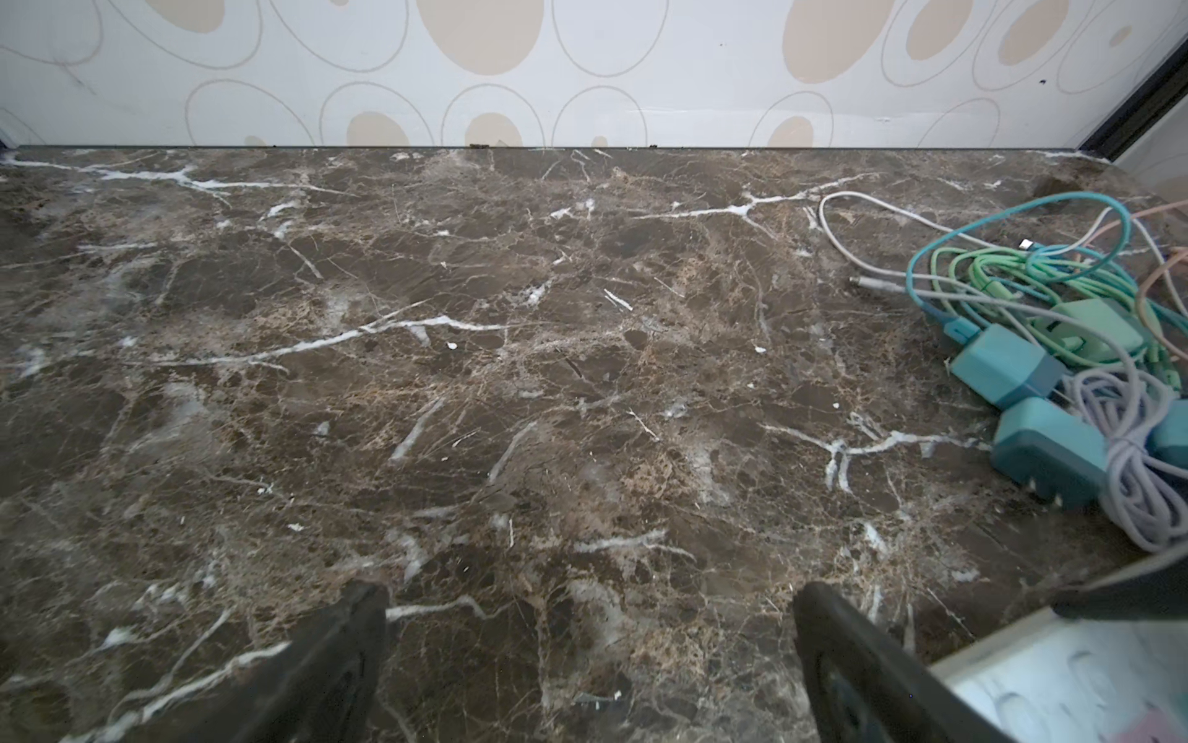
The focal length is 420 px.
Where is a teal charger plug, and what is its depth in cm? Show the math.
Location: (1008, 369)
Opposite edges: (985, 399), (1030, 343)
Span in pixels = √((1030 − 985)² + (399 − 343)²) = 72 px
Physical span ≈ 4.6 cm
Distance from the camera = focal length × physical span / span in pixels = 420 × 4.6 / 72 = 26.8 cm
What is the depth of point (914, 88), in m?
0.459
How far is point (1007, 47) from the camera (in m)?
0.440
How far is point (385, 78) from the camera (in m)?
0.378
